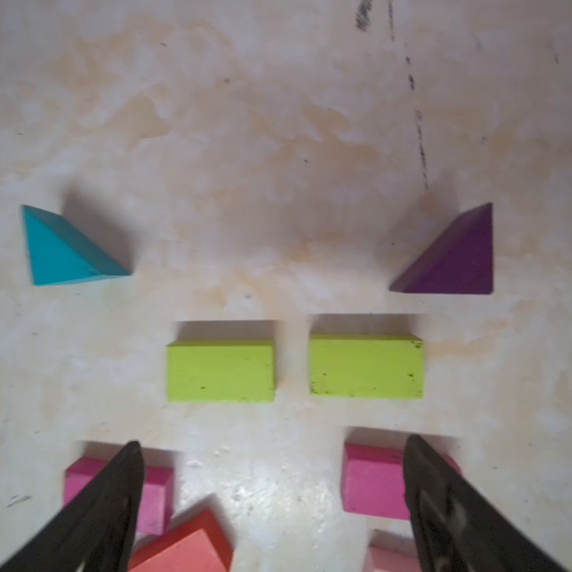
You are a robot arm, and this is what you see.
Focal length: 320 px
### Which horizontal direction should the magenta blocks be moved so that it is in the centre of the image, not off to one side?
Left

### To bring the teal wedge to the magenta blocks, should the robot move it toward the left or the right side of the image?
Right

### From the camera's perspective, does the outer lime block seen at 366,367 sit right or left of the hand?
Right

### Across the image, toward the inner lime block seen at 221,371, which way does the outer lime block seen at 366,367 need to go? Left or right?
Left

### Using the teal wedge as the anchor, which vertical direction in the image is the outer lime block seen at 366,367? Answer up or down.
Down

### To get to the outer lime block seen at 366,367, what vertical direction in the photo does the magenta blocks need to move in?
Up

